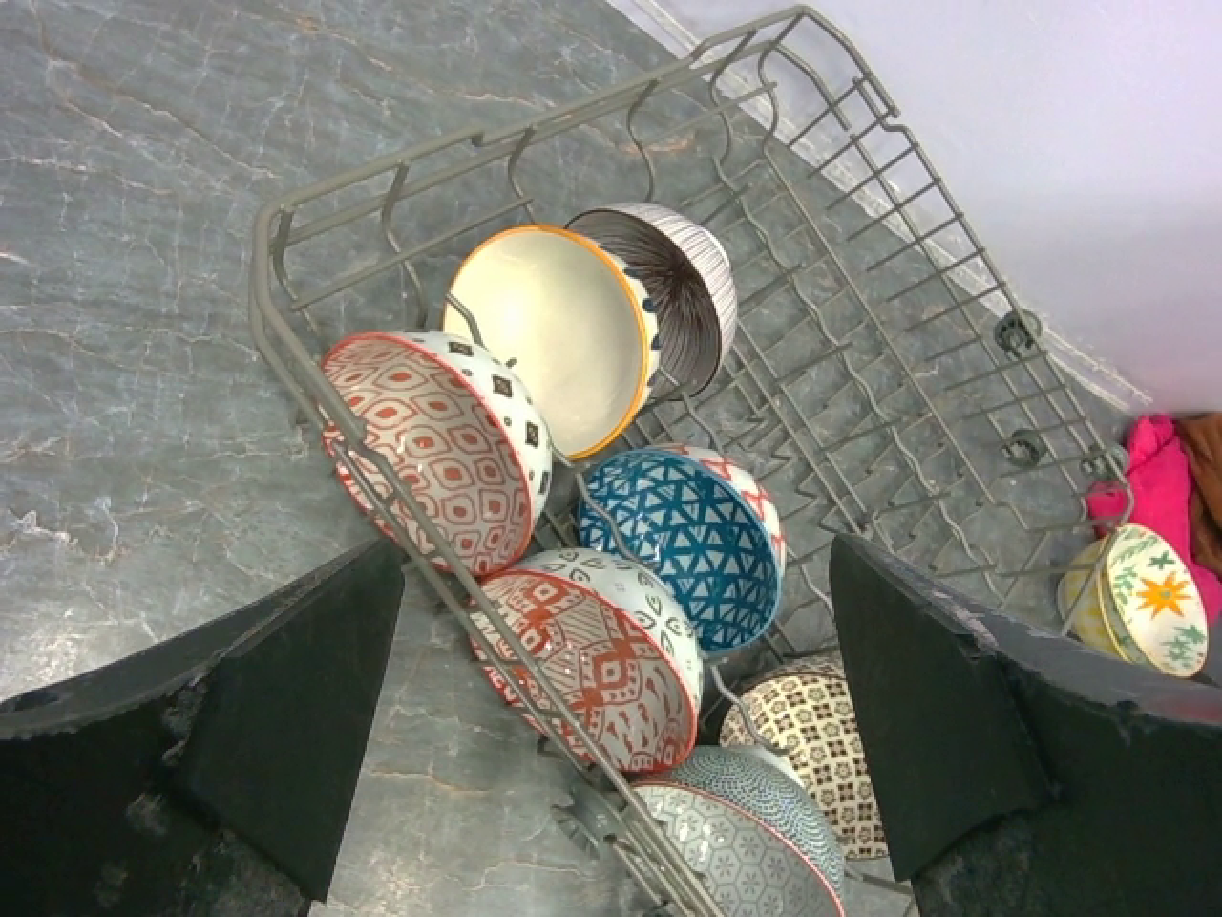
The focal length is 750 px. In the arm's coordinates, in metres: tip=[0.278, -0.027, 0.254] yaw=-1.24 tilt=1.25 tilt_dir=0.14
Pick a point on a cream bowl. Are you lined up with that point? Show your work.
Cream bowl: at (556, 335)
Spot straight below the gripper: (354, 642)
Gap right in the image: about 0.066 m
Gap up in the image: about 0.143 m
Image right, in the arm's axes = (cos(yaw), sin(yaw)) = (cos(-1.24), sin(-1.24)) = (0.325, -0.946)
Image up, in the arm's axes = (-sin(yaw), cos(yaw)) = (0.946, 0.325)
Move = gap right * image right + gap up * image up = 0.066 * (0.325, -0.946) + 0.143 * (0.946, 0.325) = (0.157, -0.016) m
New position = tip + move = (0.278, -0.027) + (0.157, -0.016) = (0.435, -0.043) m
Distance to move = sqrt(0.157^2 + (-0.016)^2) = 0.158 m
Lined up (within 0.02 m)? 0.158 >= 0.02, so no
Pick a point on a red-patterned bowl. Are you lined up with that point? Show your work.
Red-patterned bowl: at (594, 660)
Spot straight below the gripper: (354, 642)
Gap right in the image: about 0.100 m
Gap up in the image: about -0.009 m
Image right, in the arm's axes = (cos(yaw), sin(yaw)) = (cos(-1.24), sin(-1.24)) = (0.325, -0.946)
Image up, in the arm's axes = (-sin(yaw), cos(yaw)) = (0.946, 0.325)
Move = gap right * image right + gap up * image up = 0.100 * (0.325, -0.946) + (-0.009) * (0.946, 0.325) = (0.024, -0.098) m
New position = tip + move = (0.278, -0.027) + (0.024, -0.098) = (0.302, -0.125) m
Distance to move = sqrt(0.024^2 + (-0.098)^2) = 0.101 m
Lined up (within 0.02 m)? 0.101 >= 0.02, so no
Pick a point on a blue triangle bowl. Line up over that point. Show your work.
Blue triangle bowl: at (678, 545)
Spot straight below the gripper: (354, 642)
Gap right in the image: about 0.148 m
Gap up in the image: about 0.051 m
Image right, in the arm's axes = (cos(yaw), sin(yaw)) = (cos(-1.24), sin(-1.24)) = (0.325, -0.946)
Image up, in the arm's axes = (-sin(yaw), cos(yaw)) = (0.946, 0.325)
Move = gap right * image right + gap up * image up = 0.148 * (0.325, -0.946) + 0.051 * (0.946, 0.325) = (0.096, -0.123) m
New position = tip + move = (0.278, -0.027) + (0.096, -0.123) = (0.374, -0.150) m
Distance to move = sqrt(0.096^2 + (-0.123)^2) = 0.156 m
Lined up before the move (within 0.02 m)? 0.156 >= 0.02, so no
